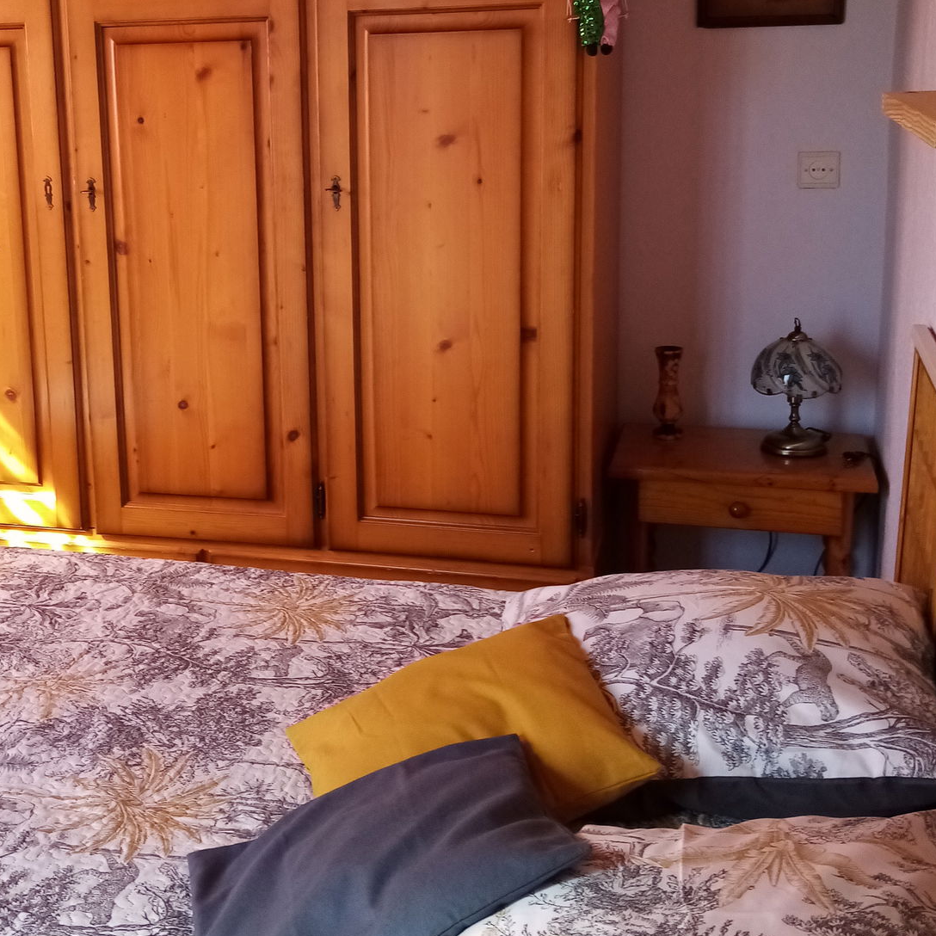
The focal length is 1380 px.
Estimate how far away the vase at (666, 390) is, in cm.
304.4
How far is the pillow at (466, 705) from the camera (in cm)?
162.5
